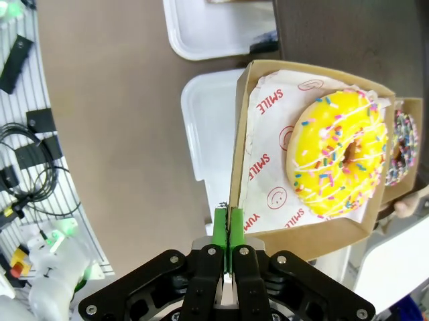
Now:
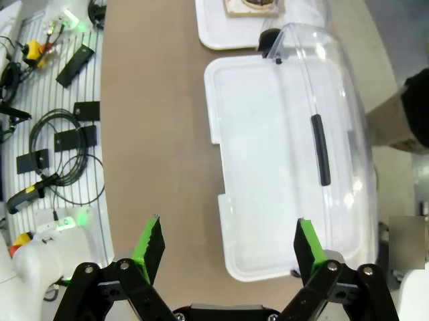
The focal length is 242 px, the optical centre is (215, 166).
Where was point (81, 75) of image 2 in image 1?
[24, 74]
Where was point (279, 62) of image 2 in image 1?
hidden
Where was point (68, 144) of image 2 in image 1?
[32, 159]
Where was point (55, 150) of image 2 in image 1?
[21, 167]
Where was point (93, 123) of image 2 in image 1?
[53, 133]
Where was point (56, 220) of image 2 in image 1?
[45, 238]
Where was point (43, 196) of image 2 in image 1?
[23, 216]
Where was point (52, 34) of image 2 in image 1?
out of view
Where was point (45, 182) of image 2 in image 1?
[22, 203]
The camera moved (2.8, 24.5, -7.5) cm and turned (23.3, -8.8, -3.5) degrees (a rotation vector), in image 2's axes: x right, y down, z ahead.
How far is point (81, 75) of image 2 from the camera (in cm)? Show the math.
Match in image 1: (24, 74)
Lens distortion: too large to triangulate
Depth by eye ≈ 66.2 cm
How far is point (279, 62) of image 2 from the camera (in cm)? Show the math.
Match in image 1: hidden, so can't triangulate
Depth by eye ≈ 45.6 cm
